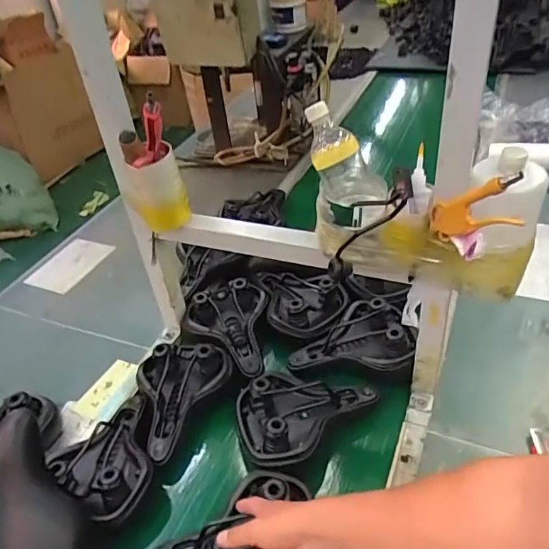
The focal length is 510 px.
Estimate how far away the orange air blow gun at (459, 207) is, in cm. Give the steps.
Endpoints: (437, 235), (522, 220)
Actual span ≈ 11.1 cm
Span in pixels = √((522 − 437)² + (235 − 220)²) = 86 px
Distance = focal length × actual span ÷ span in pixels = 510 × 11.1 ÷ 86 = 65.8 cm
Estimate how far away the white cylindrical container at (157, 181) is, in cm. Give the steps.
Endpoints: (162, 142), (188, 222)
Actual span ≈ 14.8 cm
Span in pixels = √((188 − 162)² + (222 − 142)²) = 84 px
Distance = focal length × actual span ÷ span in pixels = 510 × 14.8 ÷ 84 = 89.9 cm
